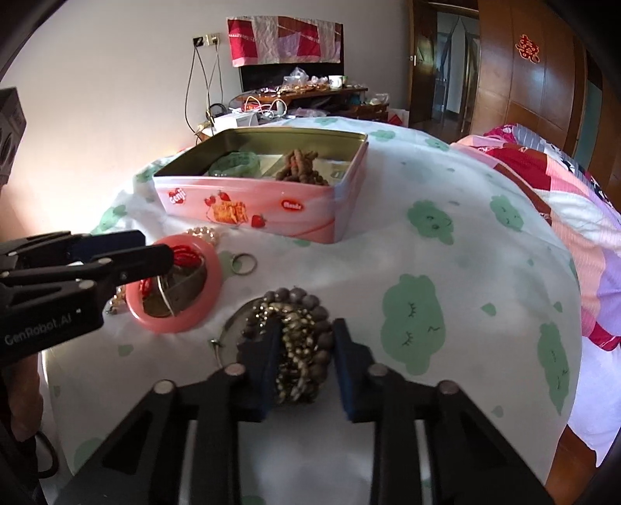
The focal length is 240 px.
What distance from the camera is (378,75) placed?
5.771ft

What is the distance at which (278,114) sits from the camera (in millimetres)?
1112

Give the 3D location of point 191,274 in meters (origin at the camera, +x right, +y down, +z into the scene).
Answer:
(-0.071, 0.006, 0.141)

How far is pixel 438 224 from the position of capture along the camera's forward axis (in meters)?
0.184

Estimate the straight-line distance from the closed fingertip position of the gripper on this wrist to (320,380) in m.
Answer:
0.040

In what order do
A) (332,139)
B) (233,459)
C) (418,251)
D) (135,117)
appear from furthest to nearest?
(135,117), (332,139), (418,251), (233,459)

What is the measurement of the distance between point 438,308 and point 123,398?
0.200m

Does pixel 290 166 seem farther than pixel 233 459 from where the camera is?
Yes

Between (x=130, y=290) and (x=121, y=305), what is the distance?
0.63 inches

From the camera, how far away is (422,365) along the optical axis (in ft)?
0.353

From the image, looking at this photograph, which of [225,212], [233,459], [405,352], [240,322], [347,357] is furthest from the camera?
[225,212]

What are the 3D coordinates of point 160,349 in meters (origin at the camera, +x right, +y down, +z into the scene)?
(-0.087, 0.052, 0.119)

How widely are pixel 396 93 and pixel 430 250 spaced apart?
2.906 m

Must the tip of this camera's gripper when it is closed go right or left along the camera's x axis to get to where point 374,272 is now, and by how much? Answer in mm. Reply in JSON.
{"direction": "right", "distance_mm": 47}

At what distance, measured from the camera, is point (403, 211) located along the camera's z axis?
200 mm

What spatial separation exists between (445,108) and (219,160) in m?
4.864

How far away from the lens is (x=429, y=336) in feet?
0.391

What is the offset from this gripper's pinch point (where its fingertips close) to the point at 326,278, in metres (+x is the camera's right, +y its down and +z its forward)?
(0.014, -0.028, 0.026)

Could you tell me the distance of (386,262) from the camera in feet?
0.525

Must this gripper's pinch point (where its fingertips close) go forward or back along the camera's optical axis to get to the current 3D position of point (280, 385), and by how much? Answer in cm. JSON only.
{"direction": "back", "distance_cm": 3.8}

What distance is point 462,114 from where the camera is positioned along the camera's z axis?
2.952 meters

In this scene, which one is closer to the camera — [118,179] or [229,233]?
[229,233]

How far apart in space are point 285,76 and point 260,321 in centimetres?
164.4

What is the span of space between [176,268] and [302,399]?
112mm

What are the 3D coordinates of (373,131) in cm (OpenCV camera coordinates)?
(12.2, -23.1, 35.3)

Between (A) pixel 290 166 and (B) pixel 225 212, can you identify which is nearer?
(B) pixel 225 212

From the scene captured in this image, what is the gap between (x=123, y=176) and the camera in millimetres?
1058
